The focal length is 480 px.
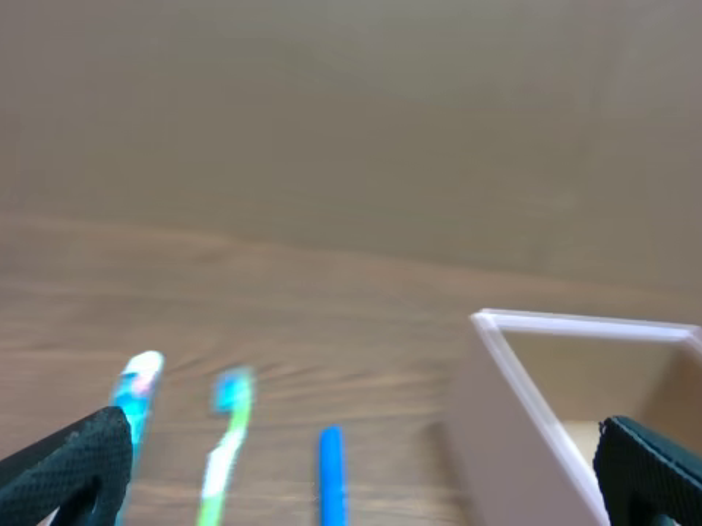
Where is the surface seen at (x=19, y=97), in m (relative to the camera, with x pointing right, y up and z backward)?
(-0.356, 0.179, -0.520)

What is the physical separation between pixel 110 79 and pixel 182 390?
1.182 feet

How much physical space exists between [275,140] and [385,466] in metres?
0.388

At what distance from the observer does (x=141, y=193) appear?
0.580 metres

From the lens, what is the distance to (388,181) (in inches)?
23.66

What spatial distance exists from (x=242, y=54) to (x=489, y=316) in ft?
1.271

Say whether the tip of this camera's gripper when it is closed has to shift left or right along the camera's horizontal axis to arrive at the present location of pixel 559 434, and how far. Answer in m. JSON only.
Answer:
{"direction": "right", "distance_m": 0.103}

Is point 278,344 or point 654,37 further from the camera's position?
point 654,37

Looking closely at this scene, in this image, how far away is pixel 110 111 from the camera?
1.752 ft

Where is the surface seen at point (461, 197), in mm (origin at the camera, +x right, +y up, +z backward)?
(146, 85, -620)

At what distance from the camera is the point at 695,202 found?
0.658 m

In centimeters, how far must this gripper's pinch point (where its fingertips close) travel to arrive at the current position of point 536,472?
19.1

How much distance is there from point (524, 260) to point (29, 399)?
590mm

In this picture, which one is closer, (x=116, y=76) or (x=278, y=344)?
(x=278, y=344)

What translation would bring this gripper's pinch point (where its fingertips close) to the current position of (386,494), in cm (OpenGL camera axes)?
(2.1, -11.6, -21.0)

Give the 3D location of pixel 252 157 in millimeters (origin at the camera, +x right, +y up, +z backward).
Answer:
(-117, 126, -571)

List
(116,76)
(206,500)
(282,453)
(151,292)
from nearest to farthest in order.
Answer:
(206,500), (282,453), (151,292), (116,76)

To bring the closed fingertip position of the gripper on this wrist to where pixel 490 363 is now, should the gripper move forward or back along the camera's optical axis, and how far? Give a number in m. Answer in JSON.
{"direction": "forward", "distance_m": 0.210}

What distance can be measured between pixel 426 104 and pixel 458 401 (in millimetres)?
360

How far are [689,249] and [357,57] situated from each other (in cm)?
56.8

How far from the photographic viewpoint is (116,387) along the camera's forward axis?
1.148 feet

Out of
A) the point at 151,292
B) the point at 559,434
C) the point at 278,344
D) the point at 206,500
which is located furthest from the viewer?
the point at 151,292

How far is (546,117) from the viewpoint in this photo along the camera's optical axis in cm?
58.1

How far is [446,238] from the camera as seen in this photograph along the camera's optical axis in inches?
25.48

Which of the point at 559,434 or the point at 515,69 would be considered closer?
the point at 559,434

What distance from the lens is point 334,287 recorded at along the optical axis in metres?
0.542

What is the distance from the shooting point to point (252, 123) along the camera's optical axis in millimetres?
552
